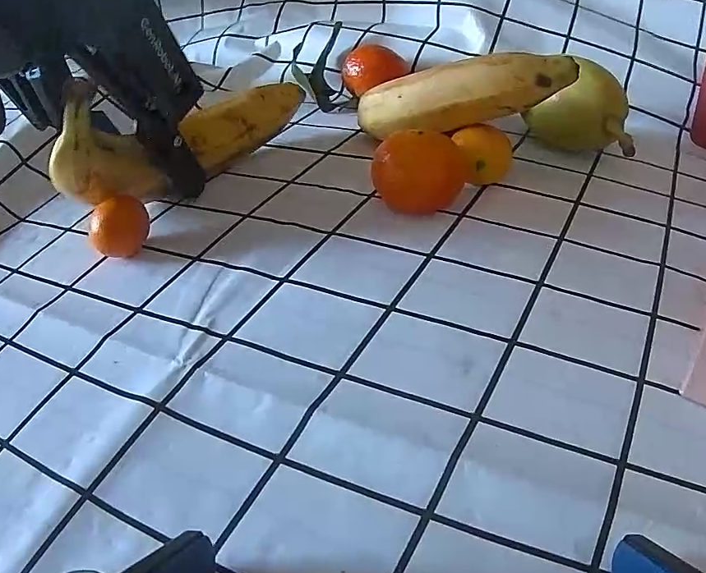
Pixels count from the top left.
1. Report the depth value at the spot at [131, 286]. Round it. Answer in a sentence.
Judging by eye, the spot at [131, 286] is 25 centimeters from the camera.
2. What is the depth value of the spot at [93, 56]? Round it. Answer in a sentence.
The spot at [93, 56] appears at a camera distance of 22 centimeters.
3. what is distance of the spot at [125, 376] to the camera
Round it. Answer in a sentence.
The range from the camera to the spot at [125, 376] is 21 centimeters.
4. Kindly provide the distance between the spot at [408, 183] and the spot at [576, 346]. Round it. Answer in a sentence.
Between the spot at [408, 183] and the spot at [576, 346], the distance is 11 centimeters.
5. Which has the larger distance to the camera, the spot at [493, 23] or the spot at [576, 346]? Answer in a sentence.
Looking at the spot at [493, 23] and the spot at [576, 346], the one further back is the spot at [493, 23].
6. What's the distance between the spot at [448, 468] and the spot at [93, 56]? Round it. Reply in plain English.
Straight-line distance, the spot at [448, 468] to the spot at [93, 56]: 21 centimeters.
